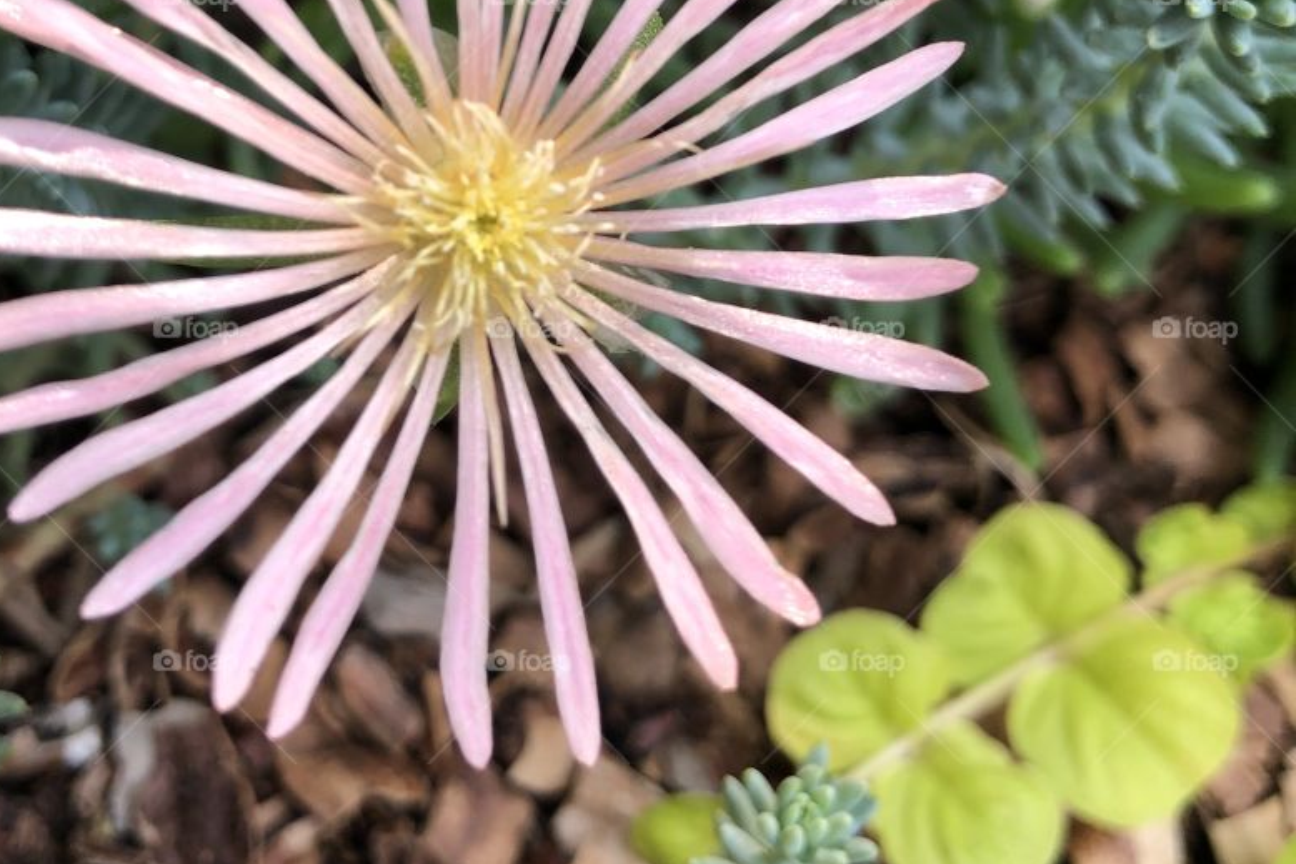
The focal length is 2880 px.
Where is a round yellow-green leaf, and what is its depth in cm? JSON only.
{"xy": [1126, 724], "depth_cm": 15.4}
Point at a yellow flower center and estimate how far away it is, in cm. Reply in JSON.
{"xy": [480, 222], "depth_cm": 14.2}
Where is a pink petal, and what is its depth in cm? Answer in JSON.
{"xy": [107, 237], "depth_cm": 12.3}
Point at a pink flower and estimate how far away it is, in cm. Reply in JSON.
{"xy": [457, 200], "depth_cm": 14.2}
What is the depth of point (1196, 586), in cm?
16.3
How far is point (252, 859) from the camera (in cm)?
15.2
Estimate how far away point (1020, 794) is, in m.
0.151
